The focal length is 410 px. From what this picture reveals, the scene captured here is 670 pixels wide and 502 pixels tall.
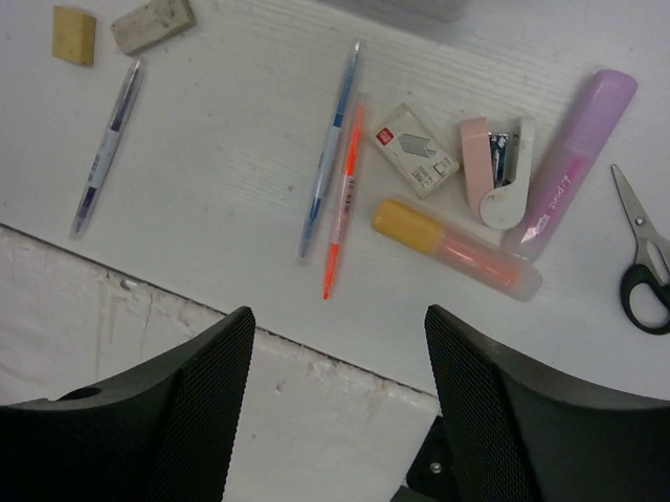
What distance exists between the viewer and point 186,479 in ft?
0.278

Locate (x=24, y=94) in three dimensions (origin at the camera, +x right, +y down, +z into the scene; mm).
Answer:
(-236, -121, 301)

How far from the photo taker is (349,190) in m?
0.275

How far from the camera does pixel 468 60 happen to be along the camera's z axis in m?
0.245

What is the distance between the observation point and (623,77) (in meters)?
0.220

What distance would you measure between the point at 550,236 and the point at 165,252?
0.275 meters

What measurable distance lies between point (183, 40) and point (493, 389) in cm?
28.7

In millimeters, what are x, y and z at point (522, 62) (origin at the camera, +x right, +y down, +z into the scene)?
(106, -115, 240)

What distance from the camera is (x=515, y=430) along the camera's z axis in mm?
72

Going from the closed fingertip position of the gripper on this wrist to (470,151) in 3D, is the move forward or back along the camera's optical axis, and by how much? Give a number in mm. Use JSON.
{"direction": "forward", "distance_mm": 89}

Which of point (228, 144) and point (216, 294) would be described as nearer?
point (228, 144)

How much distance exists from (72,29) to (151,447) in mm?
308

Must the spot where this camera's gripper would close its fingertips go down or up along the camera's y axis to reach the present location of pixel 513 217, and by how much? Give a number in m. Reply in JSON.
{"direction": "up", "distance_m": 0.042}

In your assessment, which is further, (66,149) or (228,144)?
(66,149)

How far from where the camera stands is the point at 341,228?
28.4 cm

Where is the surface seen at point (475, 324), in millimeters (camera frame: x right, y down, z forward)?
(95, 48, 294)

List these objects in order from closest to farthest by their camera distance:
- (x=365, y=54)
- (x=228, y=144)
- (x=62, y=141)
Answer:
1. (x=365, y=54)
2. (x=228, y=144)
3. (x=62, y=141)

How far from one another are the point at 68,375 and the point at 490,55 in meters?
0.427

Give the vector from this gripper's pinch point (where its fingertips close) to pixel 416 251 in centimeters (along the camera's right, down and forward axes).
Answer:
(5.2, -2.2, 13.6)

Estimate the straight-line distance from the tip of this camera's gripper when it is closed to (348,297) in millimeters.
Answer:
155

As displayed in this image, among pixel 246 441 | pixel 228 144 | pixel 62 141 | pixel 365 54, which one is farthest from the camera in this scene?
pixel 246 441

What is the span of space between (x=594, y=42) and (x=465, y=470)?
245 mm

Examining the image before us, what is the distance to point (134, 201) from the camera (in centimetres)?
31.2

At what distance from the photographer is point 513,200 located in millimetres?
239

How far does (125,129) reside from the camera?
0.971 feet

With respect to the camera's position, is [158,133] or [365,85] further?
[158,133]

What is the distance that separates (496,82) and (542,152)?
51 mm
